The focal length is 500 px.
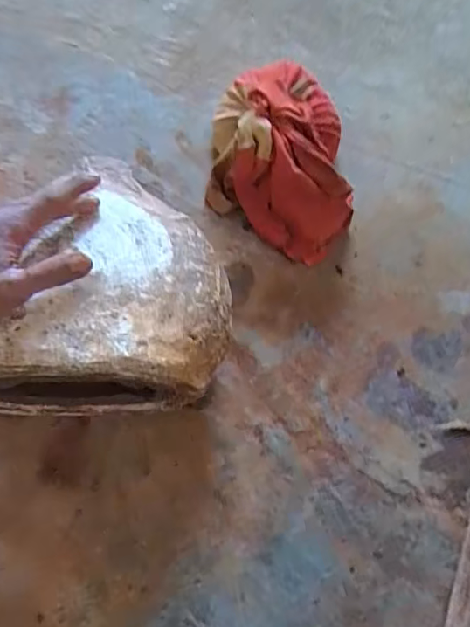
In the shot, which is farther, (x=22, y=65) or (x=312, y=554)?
(x=22, y=65)

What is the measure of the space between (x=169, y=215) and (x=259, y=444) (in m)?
0.247

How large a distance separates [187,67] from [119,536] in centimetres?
61.5

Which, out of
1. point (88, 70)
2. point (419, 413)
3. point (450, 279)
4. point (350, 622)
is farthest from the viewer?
point (88, 70)

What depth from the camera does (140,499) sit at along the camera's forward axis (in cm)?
47.9

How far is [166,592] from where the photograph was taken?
1.472ft

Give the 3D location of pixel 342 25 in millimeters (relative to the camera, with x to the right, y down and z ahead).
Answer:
(158, -421, 732)

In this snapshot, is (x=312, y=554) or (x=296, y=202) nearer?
(x=312, y=554)

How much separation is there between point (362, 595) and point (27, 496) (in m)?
0.323

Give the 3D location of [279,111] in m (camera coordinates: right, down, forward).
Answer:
(0.049, -0.226, 0.560)

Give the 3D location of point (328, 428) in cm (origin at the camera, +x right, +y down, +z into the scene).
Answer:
(9.6, 11.8, 51.5)

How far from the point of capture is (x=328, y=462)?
502 mm

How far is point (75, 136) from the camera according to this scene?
0.677 meters

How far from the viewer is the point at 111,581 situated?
45.2 centimetres

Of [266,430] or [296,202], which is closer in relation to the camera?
[266,430]

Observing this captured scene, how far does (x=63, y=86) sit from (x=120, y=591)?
63.7cm

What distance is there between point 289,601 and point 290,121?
48.2 centimetres

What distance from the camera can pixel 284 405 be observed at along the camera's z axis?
52.2 centimetres

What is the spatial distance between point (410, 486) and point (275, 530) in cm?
13.9

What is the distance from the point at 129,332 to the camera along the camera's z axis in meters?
0.418

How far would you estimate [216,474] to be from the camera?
0.490 metres

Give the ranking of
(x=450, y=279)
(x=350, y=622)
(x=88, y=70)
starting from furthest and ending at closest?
(x=88, y=70) → (x=450, y=279) → (x=350, y=622)

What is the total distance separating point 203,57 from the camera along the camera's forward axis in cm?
72.7
